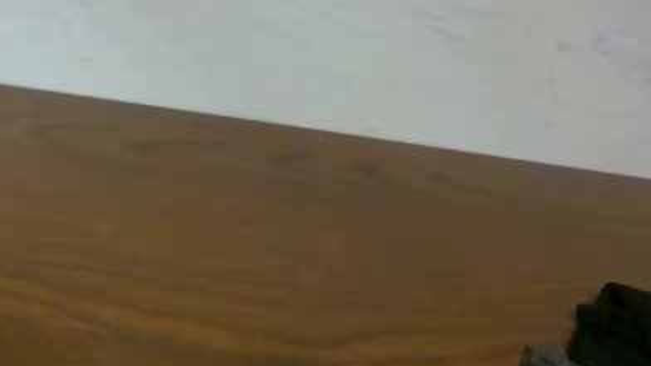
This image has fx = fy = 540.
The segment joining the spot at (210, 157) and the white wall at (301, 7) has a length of 7 inches.
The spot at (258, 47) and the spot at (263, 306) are 13 inches apart.
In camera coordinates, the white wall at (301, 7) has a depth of 22 inches.
